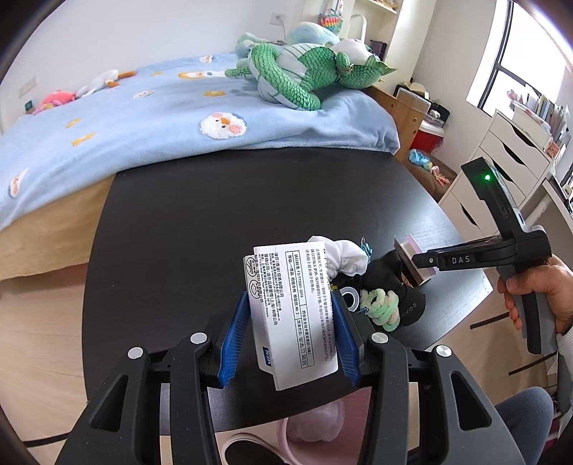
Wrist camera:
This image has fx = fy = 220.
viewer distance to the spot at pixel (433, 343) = 7.8 in
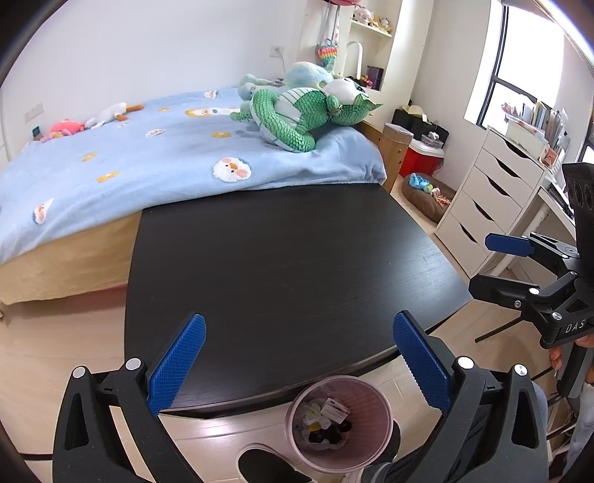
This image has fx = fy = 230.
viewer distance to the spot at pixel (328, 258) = 14.6 in
